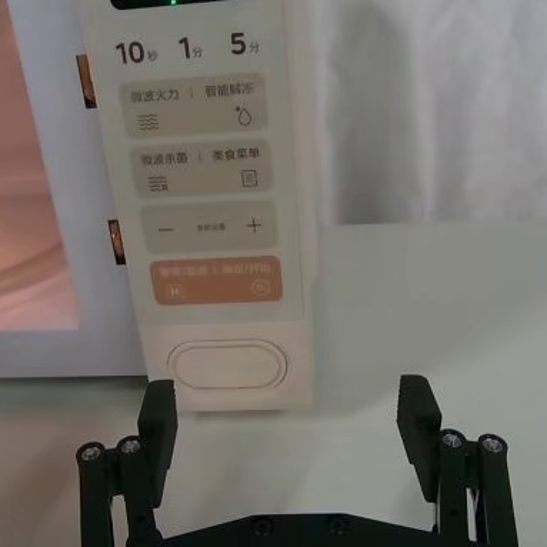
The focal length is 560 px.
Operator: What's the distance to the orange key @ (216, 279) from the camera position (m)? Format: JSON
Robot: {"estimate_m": 0.253}
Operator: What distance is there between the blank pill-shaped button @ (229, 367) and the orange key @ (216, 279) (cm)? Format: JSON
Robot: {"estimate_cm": 4.9}
